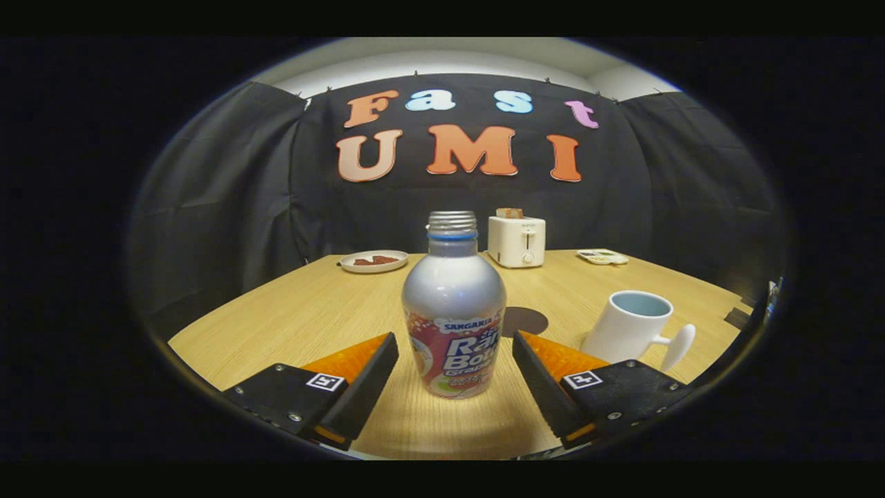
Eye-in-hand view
[request] Width of the bottle greater than 9.2 centimetres?
[reply] No
[request] What distance is the bottle from the camera at in cm?
[reply] 12.3 centimetres
[request] Measure the straight-line distance from the bottle at pixel (453, 312) to the table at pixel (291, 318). Answer in cm.
[reply] 32.1 centimetres
